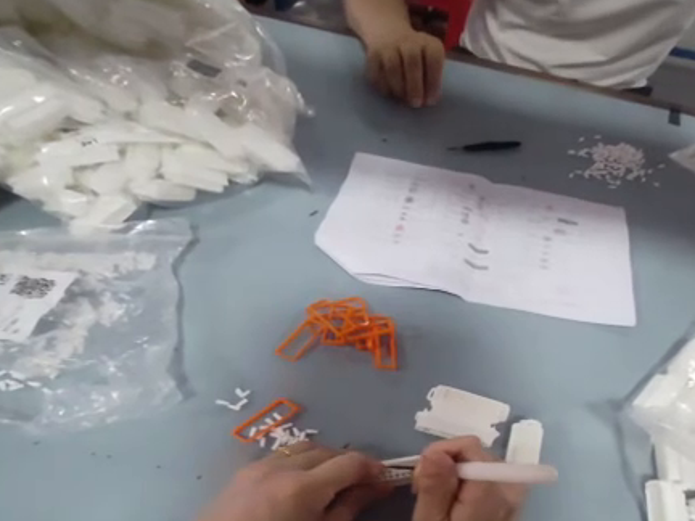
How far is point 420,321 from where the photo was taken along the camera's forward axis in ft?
1.356

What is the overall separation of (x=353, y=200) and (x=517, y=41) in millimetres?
561

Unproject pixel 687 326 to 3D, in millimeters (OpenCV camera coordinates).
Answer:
(305, 73, 417)

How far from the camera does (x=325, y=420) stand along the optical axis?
34.0 centimetres

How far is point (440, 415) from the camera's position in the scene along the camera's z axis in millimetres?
326

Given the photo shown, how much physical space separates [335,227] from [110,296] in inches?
7.65

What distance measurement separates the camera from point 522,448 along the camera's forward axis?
0.307 metres

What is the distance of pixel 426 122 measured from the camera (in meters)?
0.656

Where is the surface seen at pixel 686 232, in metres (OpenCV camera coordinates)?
(0.367, -0.043, 0.532)

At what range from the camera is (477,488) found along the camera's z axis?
0.220 m

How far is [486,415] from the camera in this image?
1.060 ft

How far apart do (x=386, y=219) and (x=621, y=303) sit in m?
0.237

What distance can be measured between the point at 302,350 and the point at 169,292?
12.1cm

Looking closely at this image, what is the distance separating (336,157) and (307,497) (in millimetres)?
463

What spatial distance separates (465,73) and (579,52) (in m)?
0.195

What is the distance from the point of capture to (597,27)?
2.509 feet

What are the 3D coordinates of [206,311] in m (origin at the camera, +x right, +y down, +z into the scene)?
(-0.109, 0.055, 0.418)

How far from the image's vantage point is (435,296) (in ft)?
1.415
